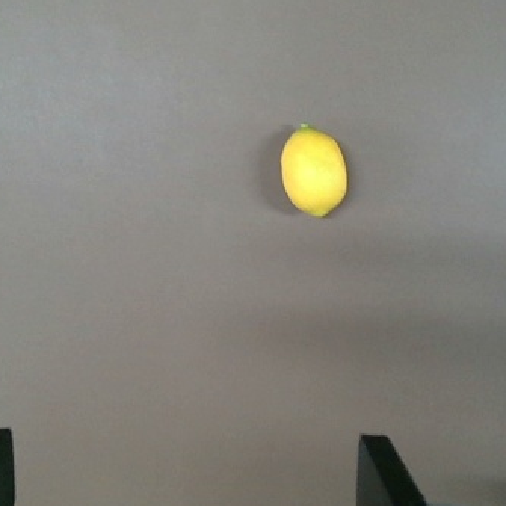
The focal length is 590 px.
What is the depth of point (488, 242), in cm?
63.1
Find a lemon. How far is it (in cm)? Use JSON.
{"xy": [314, 166], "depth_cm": 56.6}
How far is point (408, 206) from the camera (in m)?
0.627
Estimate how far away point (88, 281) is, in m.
0.640
